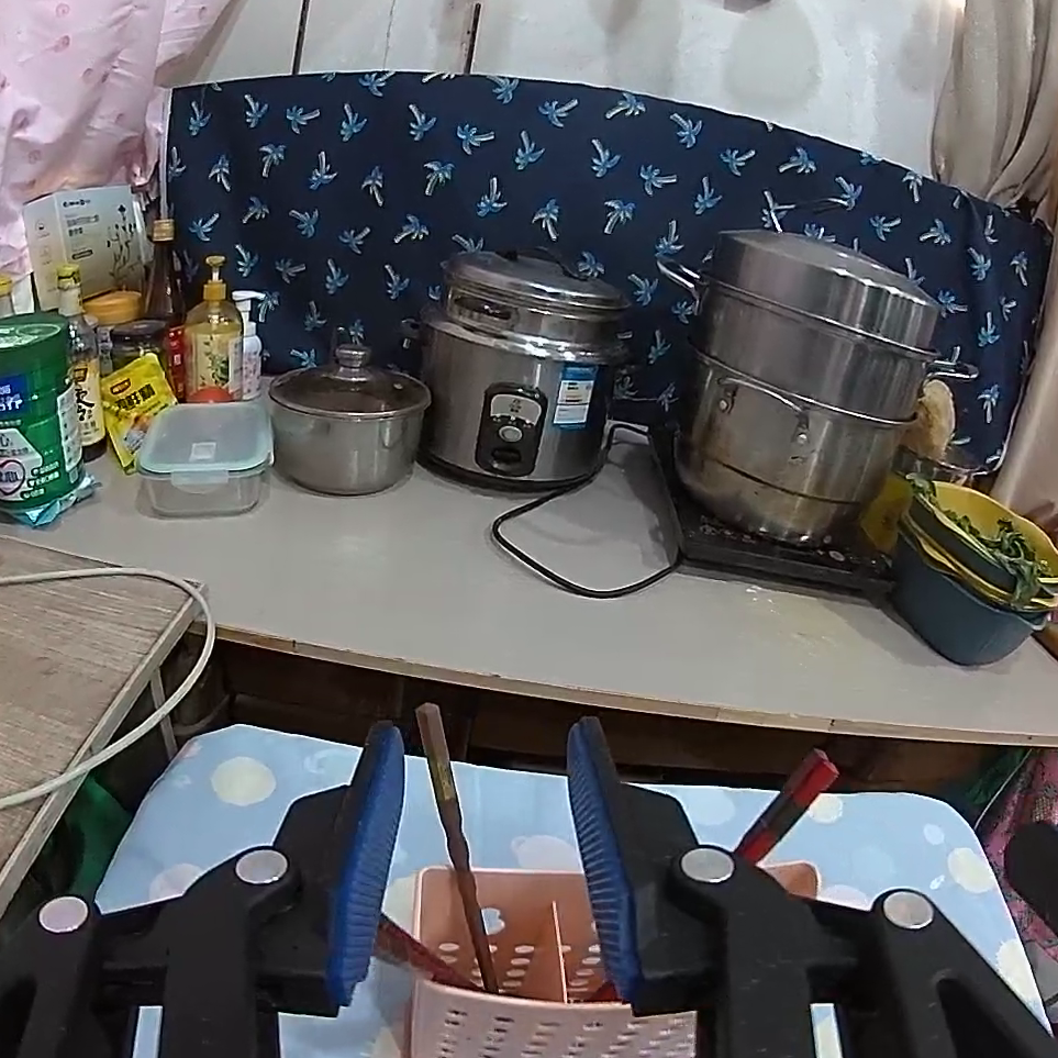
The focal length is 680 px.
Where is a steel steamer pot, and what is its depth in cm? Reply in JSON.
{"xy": [813, 342], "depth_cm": 58.5}
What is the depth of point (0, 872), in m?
0.277
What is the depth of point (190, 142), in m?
0.852
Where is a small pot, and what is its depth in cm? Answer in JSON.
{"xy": [349, 415], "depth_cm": 69.7}
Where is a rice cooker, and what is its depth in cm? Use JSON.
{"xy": [521, 356], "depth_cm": 71.2}
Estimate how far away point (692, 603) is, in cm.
66.4
